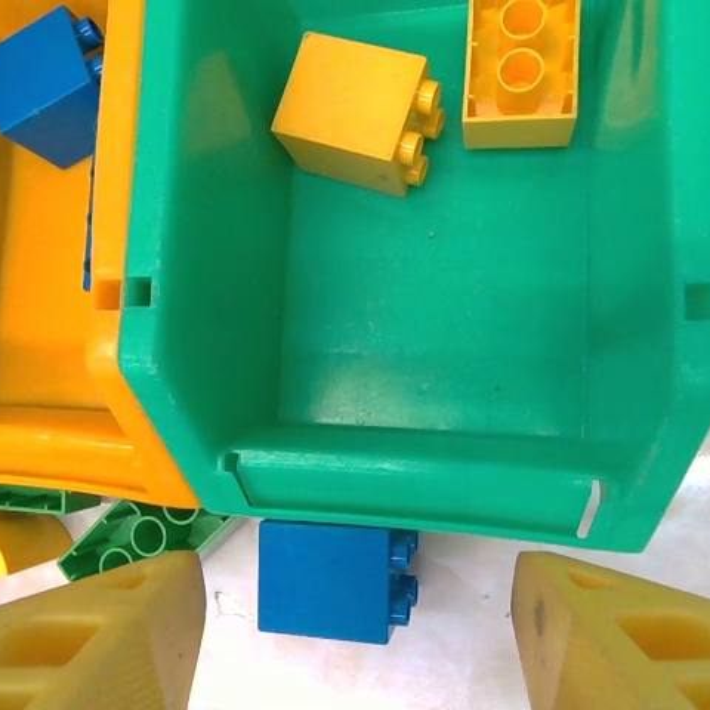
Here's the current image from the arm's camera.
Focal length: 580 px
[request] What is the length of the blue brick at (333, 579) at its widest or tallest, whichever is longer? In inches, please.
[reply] 1.9 in
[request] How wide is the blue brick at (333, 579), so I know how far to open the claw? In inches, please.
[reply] 1.3 in
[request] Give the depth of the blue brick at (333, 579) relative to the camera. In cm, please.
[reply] 16.3 cm
